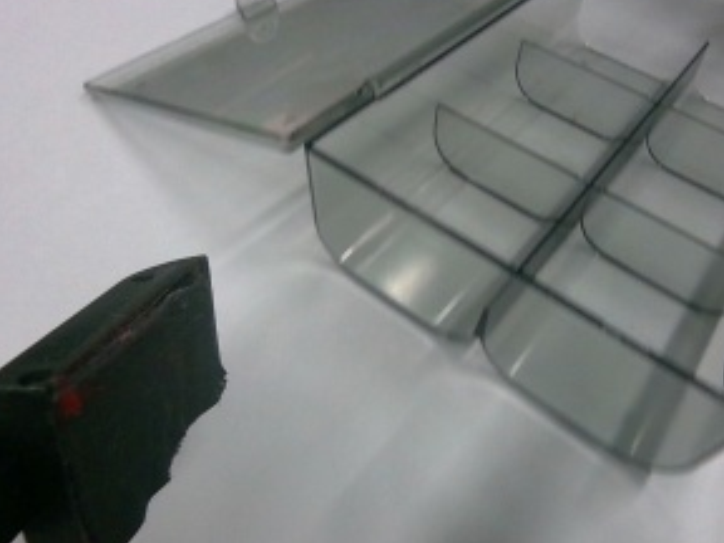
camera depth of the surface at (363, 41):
25.8cm
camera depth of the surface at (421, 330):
16.3cm
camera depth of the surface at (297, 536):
13.1cm
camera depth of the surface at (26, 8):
27.0cm
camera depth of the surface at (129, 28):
26.2cm
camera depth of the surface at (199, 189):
19.9cm
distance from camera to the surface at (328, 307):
16.9cm
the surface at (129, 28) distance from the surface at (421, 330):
20.5cm
